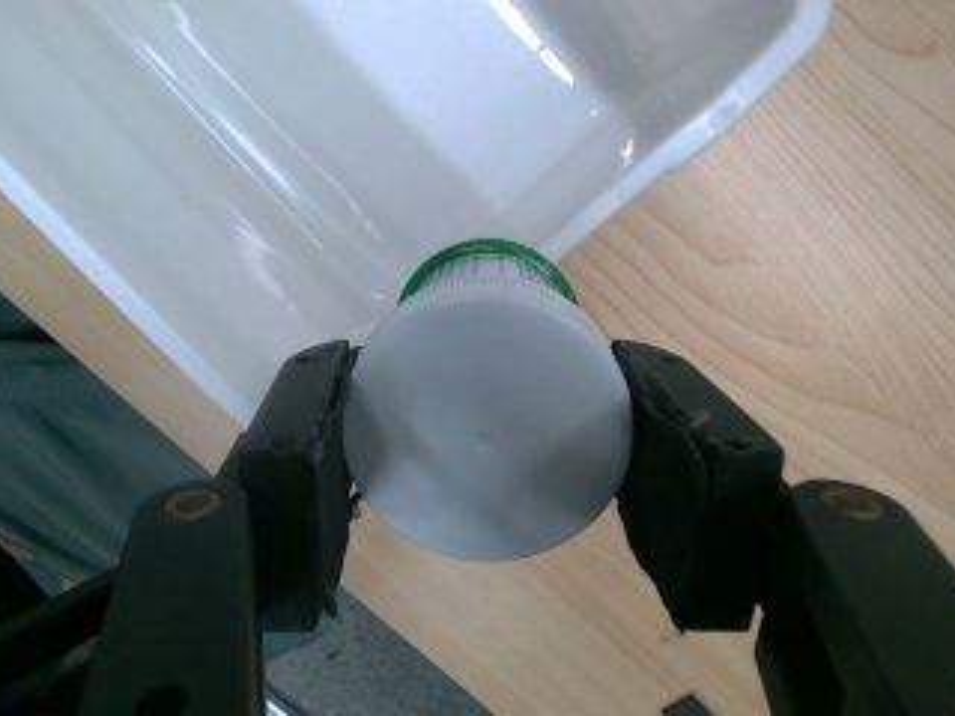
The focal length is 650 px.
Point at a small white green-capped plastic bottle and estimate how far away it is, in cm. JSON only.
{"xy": [487, 410], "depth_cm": 7.7}
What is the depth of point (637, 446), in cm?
8.0
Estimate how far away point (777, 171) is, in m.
0.261
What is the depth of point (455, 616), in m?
0.346
